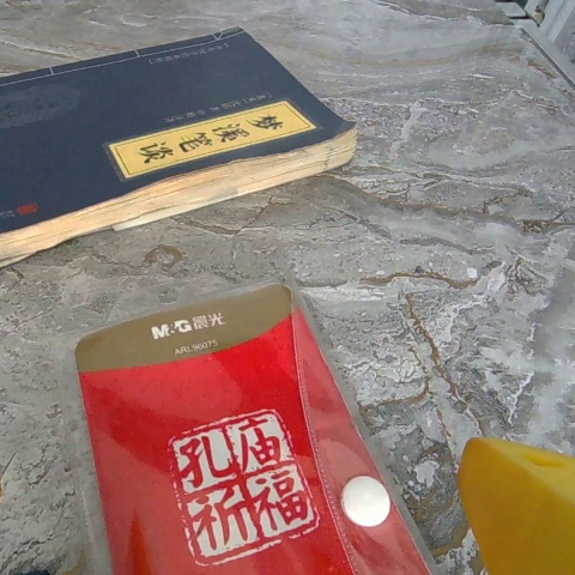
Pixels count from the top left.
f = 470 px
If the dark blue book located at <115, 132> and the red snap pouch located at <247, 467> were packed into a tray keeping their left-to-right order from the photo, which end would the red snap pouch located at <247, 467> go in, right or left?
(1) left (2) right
(2) right

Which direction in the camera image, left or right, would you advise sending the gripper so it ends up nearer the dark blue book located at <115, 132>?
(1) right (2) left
(2) left

